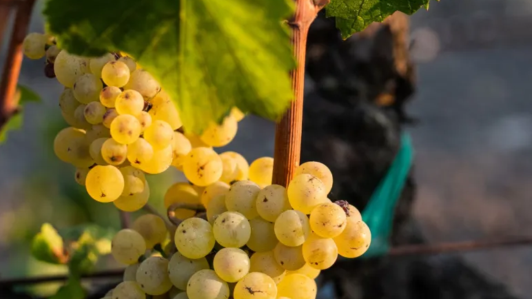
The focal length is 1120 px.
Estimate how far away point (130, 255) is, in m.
0.383
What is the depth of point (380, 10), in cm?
35.5
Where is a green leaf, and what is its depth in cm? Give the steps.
Location: (48, 245)
Edges: (41, 226), (54, 263)
Span in pixels = sqrt((54 - 41)^2 + (263 - 226)^2) = 39 px
Real span: about 1.8 cm
Distance = focal length * real span / span in pixels = 1120 * 1.8 / 39 = 51.7 cm
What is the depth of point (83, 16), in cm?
30.6
